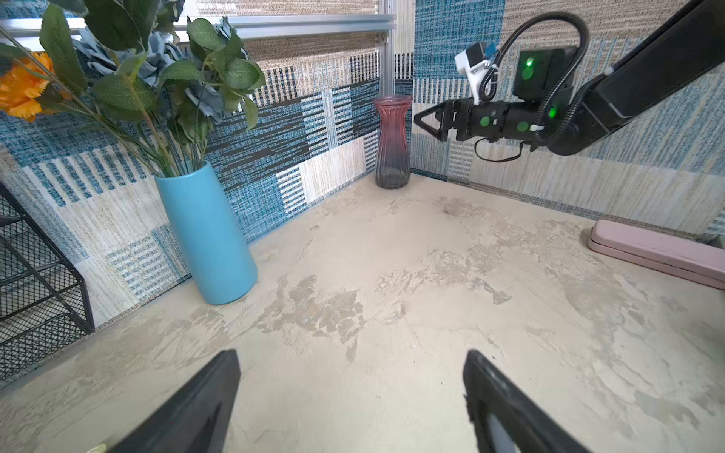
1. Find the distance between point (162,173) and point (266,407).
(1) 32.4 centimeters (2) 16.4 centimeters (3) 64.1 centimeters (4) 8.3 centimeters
1
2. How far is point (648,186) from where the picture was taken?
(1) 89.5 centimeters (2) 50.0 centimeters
2
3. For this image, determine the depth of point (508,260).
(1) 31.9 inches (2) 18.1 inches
2
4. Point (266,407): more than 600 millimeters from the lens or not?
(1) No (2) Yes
1
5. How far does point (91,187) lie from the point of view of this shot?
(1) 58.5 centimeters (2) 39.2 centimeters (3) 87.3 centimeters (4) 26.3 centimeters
2
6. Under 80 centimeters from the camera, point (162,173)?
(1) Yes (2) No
1
